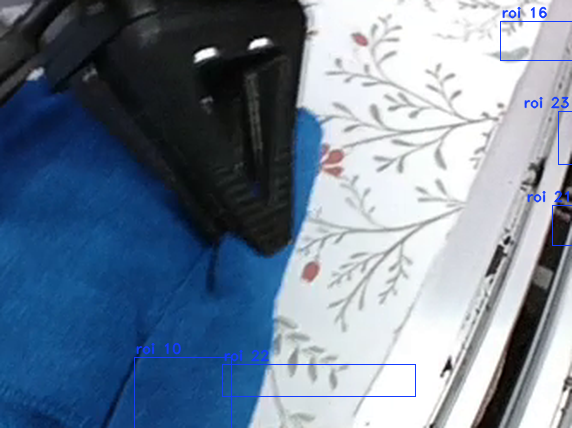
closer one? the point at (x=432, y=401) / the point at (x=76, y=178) the point at (x=432, y=401)
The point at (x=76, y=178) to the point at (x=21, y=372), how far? 0.074 meters
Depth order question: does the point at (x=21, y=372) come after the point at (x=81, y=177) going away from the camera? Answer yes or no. no
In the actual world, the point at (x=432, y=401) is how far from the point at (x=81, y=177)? 0.147 meters
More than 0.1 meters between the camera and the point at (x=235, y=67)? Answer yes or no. yes
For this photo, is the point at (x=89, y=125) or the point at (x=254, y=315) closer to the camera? the point at (x=254, y=315)
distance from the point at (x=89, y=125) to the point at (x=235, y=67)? 0.071 meters
